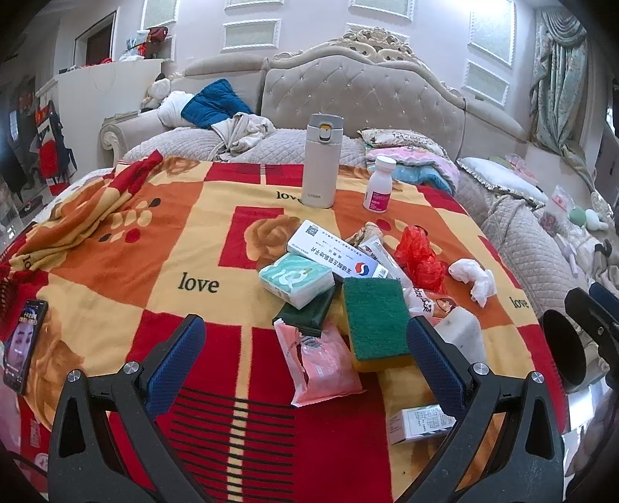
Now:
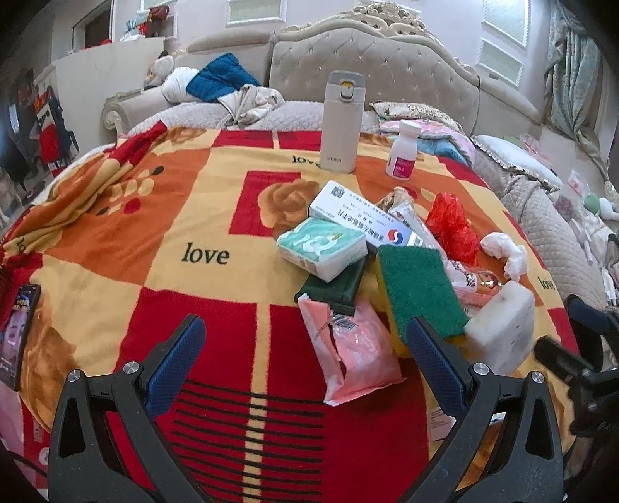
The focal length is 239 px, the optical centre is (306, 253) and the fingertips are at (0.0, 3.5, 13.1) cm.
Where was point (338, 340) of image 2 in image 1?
[304, 356]
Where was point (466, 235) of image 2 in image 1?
[430, 265]
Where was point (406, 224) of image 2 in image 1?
[374, 257]
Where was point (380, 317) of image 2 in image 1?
[344, 338]
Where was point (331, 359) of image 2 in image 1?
[298, 371]
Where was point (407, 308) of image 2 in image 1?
[364, 332]
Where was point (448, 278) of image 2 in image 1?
[406, 305]
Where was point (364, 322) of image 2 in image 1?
[329, 342]
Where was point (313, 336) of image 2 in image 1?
[286, 352]
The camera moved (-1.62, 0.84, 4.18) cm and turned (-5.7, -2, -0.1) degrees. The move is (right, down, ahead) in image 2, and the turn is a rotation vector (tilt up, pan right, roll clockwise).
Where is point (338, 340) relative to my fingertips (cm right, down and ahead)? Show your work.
Same point in image 1: (304, 356)
Lens distortion: small
Without the rotation = (304, 356) rotated by (5.7, 2, 0.1) degrees = (312, 329)
Shift in x = 312 − 338 = -26 px
Pixels from centre = 312 − 306 = 6 px
Depth = (focal length × move right − pixels from centre × move ahead) ÷ shift = (239 × (-1.62) − 6 × 4.18) ÷ (-26) = (-387.18 − 25.08) ÷ (-26) = -412.26 ÷ (-26) = 15.9 cm
Right of the camera ≈ 2.2 cm
Down from the camera ≈ 6.1 cm
From the fingertips = (right, down, depth) − fingertips = (2.2, 6.1, 15.9) − (0.0, 3.5, 13.1) = (2.2, 2.6, 2.8) cm
Would closing now pinch that exact spot? no
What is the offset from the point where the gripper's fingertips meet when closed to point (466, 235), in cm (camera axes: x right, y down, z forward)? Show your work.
Same point in image 1: (430, 265)
Lens distortion: too large to triangulate
Estimated depth ≈ 23.6 cm
Right of the camera ≈ 19.0 cm
Down from the camera ≈ -2.0 cm
From the fingertips = (right, down, depth) − fingertips = (19.0, -2.0, 23.6) − (0.0, 3.5, 13.1) = (19.0, -5.5, 10.5) cm
Would closing now pinch that exact spot? no
